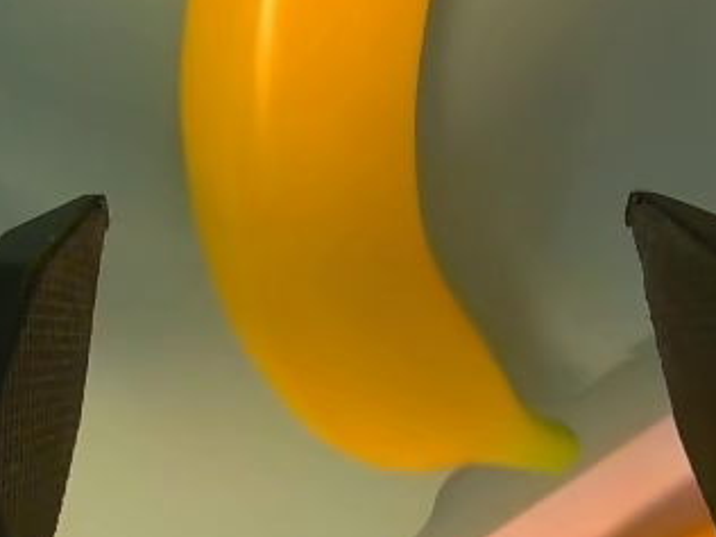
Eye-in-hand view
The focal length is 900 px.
What distance separates the banana at x=331, y=57 from the camera (centimeters)? Leave out the unit. 13.5
Depth of the spot at pixel x=637, y=361 from the viewer (centimeters)? Leave out the unit. 20.7
Depth estimate for the spot at pixel x=96, y=442, please. Report lengths in centimeters. Leave out the unit. 18.0
From the camera, how far is the spot at pixel x=356, y=239 (centimeters)? Leave out the unit. 15.0
What distance separates the spot at pixel x=565, y=53 from the camera (centimeters)? Leave out the unit. 16.8
Measure the straight-line distance from the banana at x=331, y=57 to the spot at pixel x=669, y=166. Report lengths in centimeters. Leave out the unit. 8.4
Distance from camera to the spot at pixel x=395, y=150: does it exceed 7cm? Answer yes or no. Yes
need distance the spot at pixel x=637, y=361 to the spot at pixel x=89, y=456
Report lengths in centimeters. Leave out the unit. 12.0
